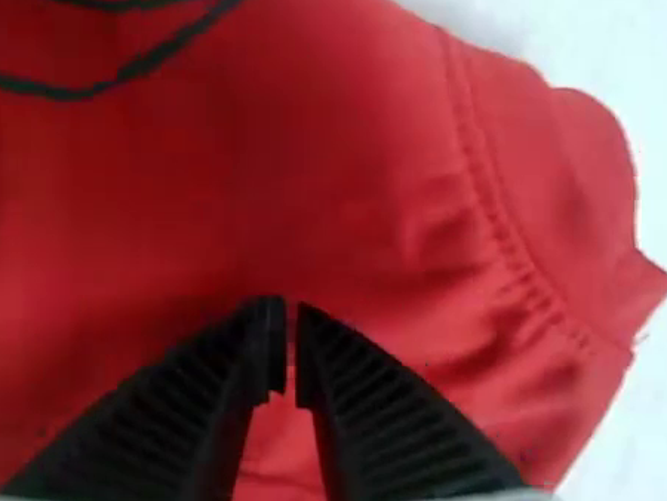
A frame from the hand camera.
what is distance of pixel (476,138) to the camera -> approx. 14.2 centimetres
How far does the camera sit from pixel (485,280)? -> approx. 15.0 centimetres
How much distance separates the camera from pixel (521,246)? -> approx. 14.8 centimetres
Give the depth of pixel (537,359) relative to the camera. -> approx. 15.6 centimetres
